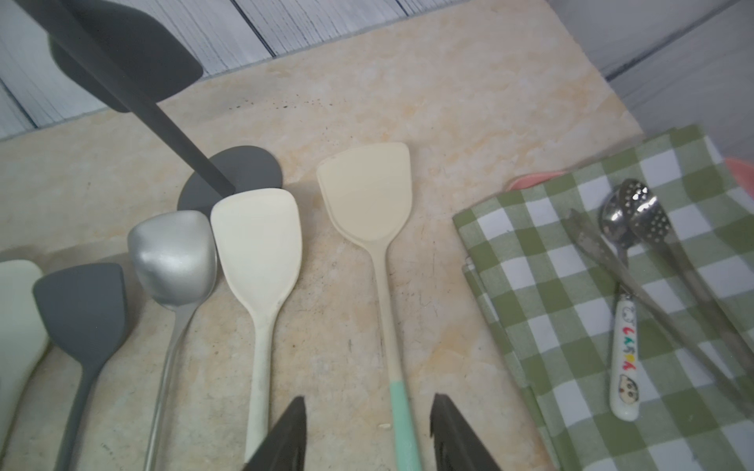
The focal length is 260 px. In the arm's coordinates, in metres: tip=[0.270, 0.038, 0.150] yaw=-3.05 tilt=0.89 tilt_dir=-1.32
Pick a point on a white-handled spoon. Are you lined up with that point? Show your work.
White-handled spoon: at (624, 366)
Spot straight below the gripper: (403, 387)
Offset right in the image ≈ 0.159 m
Offset up in the image ≈ 0.016 m
Image right, in the arm's axes = (cos(yaw), sin(yaw)) = (cos(-3.05), sin(-3.05)) = (-0.996, -0.091)
Image up, in the arm's axes = (-sin(yaw), cos(yaw)) = (0.091, -0.996)
Move = offset right × image right + offset up × image up = 0.159 × (-0.996, -0.091) + 0.016 × (0.091, -0.996) = (-0.157, -0.030) m
Goal = tip + move = (0.270, 0.038) + (-0.157, -0.030) = (0.113, 0.008) m
Length of the move = √((-0.157)² + (-0.030)²) = 0.160 m
Lined up (within 0.02 m)? 0.160 ≥ 0.02, so no
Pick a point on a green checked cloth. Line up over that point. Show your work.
Green checked cloth: at (571, 285)
Spot straight below the gripper: (403, 387)
Offset right in the image ≈ 0.139 m
Offset up in the image ≈ 0.073 m
Image right, in the arm's axes = (cos(yaw), sin(yaw)) = (cos(-3.05), sin(-3.05)) = (-0.996, -0.091)
Image up, in the arm's axes = (-sin(yaw), cos(yaw)) = (0.091, -0.996)
Move = offset right × image right + offset up × image up = 0.139 × (-0.996, -0.091) + 0.073 × (0.091, -0.996) = (-0.132, -0.085) m
Goal = tip + move = (0.270, 0.038) + (-0.132, -0.085) = (0.138, -0.047) m
Length of the move = √((-0.132)² + (-0.085)²) = 0.157 m
Lined up already (within 0.02 m)? 0.157 ≥ 0.02, so no
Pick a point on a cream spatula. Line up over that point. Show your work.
Cream spatula: at (367, 195)
Spot straight below the gripper: (403, 387)
Offset right in the image ≈ -0.031 m
Offset up in the image ≈ 0.169 m
Image right, in the arm's axes = (cos(yaw), sin(yaw)) = (cos(-3.05), sin(-3.05)) = (-0.996, -0.091)
Image up, in the arm's axes = (-sin(yaw), cos(yaw)) = (0.091, -0.996)
Move = offset right × image right + offset up × image up = -0.031 × (-0.996, -0.091) + 0.169 × (0.091, -0.996) = (0.046, -0.166) m
Goal = tip + move = (0.270, 0.038) + (0.046, -0.166) = (0.316, -0.128) m
Length of the move = √(0.046² + (-0.166)²) = 0.172 m
Lined up already (within 0.02 m)? 0.172 ≥ 0.02, so no
